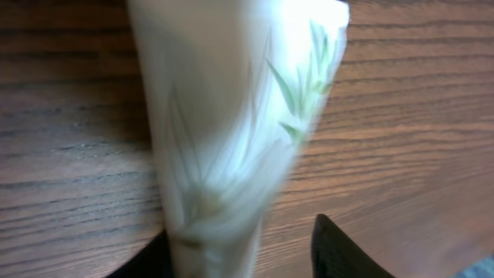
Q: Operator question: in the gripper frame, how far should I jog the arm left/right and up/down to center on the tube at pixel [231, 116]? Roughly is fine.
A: Left: 0.01 meters, then up: 0.04 meters.
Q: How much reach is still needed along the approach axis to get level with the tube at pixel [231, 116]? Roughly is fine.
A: Approx. 0.02 meters.
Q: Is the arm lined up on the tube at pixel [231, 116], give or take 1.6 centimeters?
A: No.
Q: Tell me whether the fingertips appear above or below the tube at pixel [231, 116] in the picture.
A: Below.
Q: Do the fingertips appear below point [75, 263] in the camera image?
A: No.
